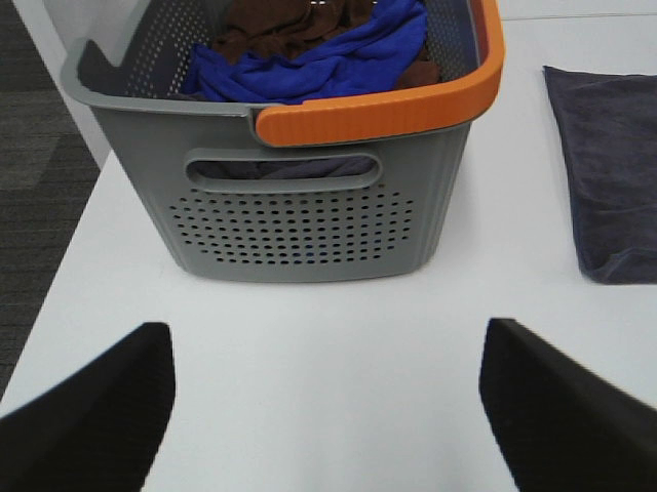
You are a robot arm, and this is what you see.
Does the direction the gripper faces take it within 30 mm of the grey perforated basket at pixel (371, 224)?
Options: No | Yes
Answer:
No
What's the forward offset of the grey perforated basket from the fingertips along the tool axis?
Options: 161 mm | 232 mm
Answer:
232 mm
